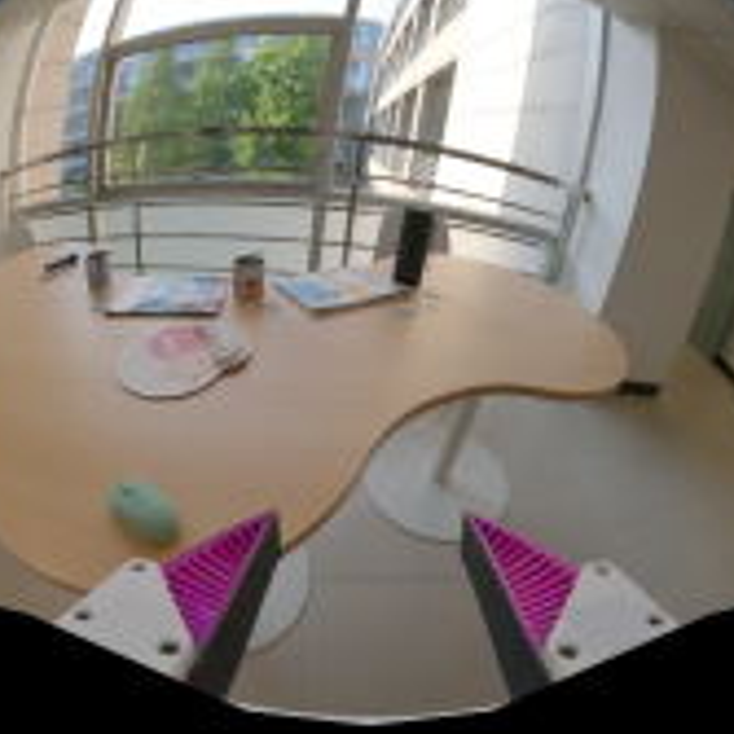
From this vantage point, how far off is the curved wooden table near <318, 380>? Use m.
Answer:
The camera is 0.622m from the curved wooden table near <318, 380>.
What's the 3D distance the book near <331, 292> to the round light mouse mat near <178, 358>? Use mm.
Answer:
The distance is about 404mm.
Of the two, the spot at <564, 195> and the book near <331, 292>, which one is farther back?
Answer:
the spot at <564, 195>
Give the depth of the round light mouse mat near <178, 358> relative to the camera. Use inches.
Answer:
24.0in or so.
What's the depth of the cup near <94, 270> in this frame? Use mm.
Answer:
I'd estimate 776mm.
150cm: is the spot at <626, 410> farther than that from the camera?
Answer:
Yes.
